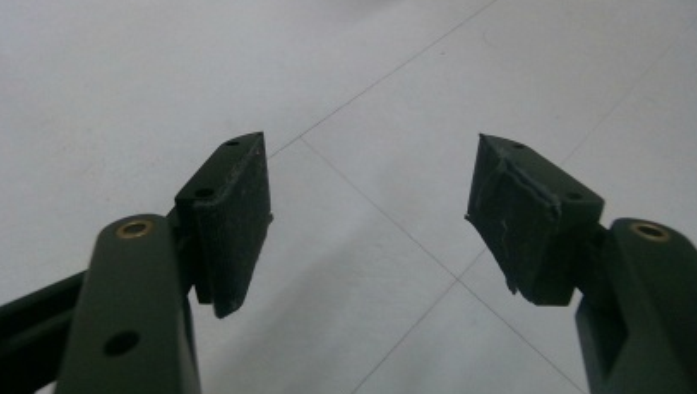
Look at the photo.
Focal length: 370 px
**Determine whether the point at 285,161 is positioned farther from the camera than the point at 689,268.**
yes

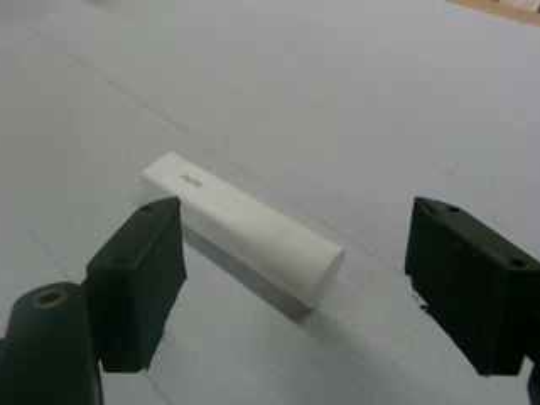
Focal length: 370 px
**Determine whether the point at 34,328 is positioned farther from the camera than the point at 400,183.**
no

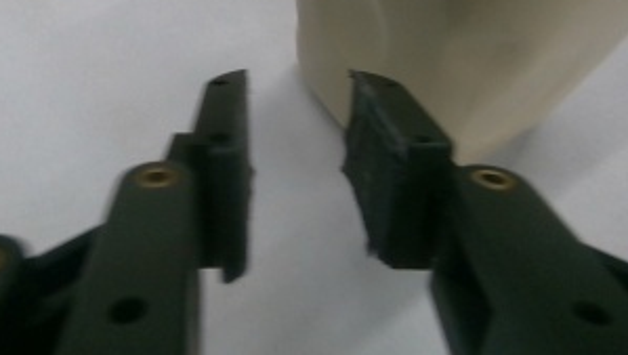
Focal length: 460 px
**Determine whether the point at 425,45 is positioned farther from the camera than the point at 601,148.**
no

